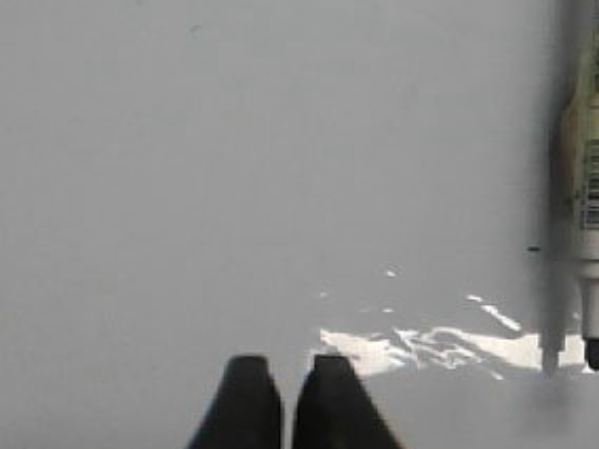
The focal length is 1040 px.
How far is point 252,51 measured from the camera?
29.2cm

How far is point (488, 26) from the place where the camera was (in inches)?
11.70

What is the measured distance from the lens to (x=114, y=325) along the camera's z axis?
0.279 metres

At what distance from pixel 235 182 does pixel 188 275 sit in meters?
0.028

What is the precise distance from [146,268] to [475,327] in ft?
0.296

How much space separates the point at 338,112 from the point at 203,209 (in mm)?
47

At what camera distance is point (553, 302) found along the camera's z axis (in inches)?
11.30

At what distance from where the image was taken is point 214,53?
29.1cm

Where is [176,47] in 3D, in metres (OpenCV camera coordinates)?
(-0.035, -0.050, 0.291)

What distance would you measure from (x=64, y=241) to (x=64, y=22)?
0.062 metres

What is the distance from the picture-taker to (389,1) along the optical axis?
0.297 metres

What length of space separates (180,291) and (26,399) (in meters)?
0.048

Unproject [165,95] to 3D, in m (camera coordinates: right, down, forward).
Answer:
(-0.038, -0.036, 0.289)

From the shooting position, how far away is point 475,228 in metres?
0.289

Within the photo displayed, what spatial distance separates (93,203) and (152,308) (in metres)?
0.033

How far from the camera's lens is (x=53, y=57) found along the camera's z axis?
0.288 m

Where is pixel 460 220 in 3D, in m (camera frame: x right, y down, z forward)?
(0.045, -0.001, 0.289)

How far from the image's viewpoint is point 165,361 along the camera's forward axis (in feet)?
0.914
